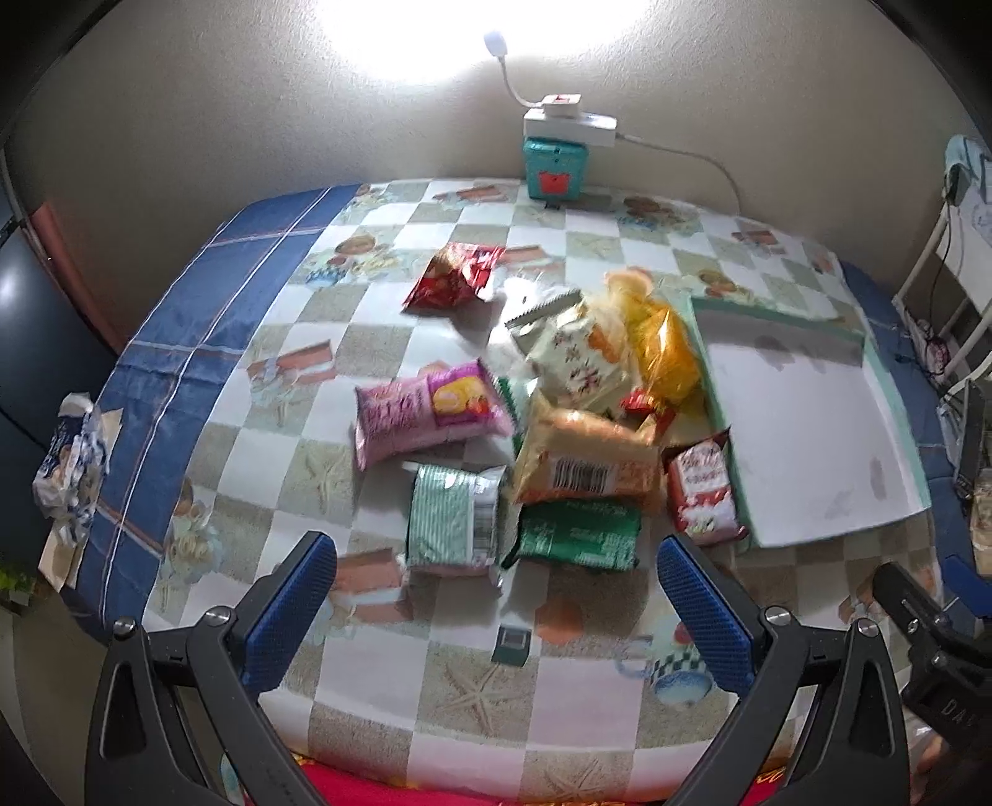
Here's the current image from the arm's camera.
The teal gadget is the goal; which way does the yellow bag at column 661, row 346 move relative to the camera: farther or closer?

farther

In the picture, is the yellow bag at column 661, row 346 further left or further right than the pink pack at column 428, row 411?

right

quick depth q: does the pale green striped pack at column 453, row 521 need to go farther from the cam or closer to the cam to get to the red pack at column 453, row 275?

farther

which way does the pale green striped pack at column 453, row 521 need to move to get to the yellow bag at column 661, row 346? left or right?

right

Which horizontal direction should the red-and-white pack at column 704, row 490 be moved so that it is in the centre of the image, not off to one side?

left

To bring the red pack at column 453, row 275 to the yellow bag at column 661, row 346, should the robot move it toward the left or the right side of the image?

right

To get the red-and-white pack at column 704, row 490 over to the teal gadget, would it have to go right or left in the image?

left

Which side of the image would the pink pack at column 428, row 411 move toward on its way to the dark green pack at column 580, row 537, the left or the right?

right

